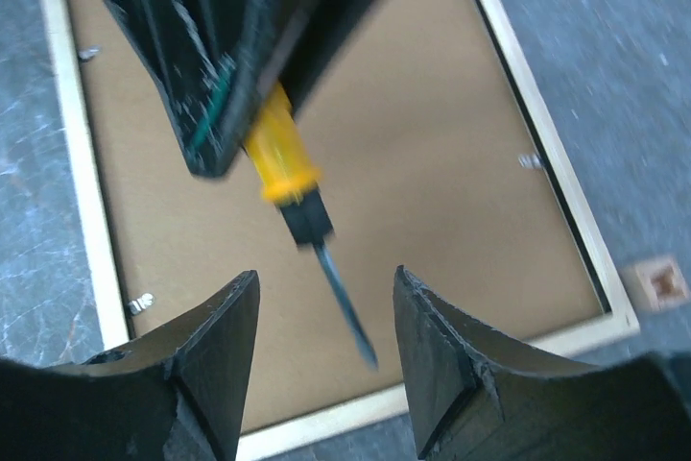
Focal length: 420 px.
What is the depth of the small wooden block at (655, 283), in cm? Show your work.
Physical size ≈ 3.5 cm
Edges: (646, 260), (665, 309)
Size in pixels = √((665 - 646)² + (309 - 260)²) = 53 px
Distance = focal length · physical size / size in pixels = 420 · 3.5 / 53 = 27.7 cm
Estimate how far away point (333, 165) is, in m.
0.296
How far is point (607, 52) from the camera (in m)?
0.339
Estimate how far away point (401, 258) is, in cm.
28.4
